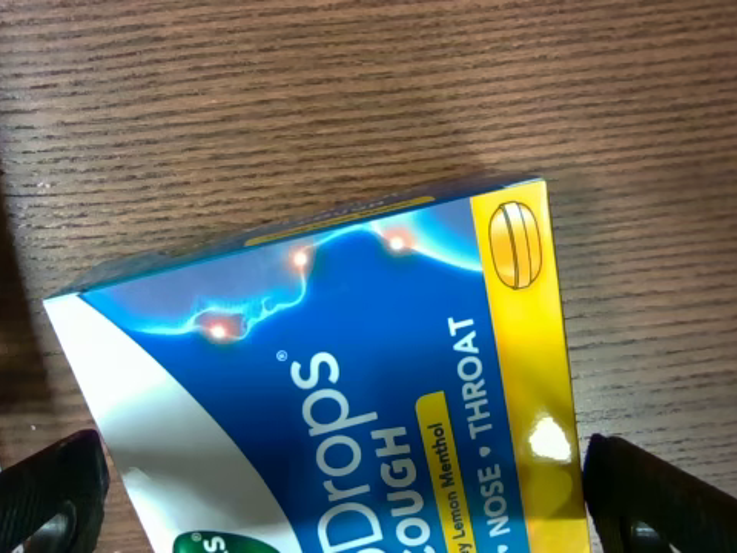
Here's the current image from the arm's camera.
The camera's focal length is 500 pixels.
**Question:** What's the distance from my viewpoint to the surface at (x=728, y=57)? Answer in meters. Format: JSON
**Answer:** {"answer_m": 0.109}

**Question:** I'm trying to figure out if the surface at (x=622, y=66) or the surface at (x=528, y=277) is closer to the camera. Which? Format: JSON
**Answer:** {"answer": "surface at (x=528, y=277)"}

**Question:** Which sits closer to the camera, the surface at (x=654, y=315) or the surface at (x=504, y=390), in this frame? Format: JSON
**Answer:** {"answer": "surface at (x=504, y=390)"}

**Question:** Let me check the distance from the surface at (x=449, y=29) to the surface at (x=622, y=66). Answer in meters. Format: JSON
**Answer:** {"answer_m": 0.039}

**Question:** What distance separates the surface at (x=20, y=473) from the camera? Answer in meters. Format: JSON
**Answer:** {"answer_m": 0.071}

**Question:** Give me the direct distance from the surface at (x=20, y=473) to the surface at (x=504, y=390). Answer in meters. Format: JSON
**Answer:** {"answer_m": 0.076}

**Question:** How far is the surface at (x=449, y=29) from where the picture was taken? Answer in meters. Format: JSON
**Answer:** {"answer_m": 0.101}

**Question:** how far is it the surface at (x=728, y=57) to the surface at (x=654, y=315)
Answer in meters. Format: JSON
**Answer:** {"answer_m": 0.059}

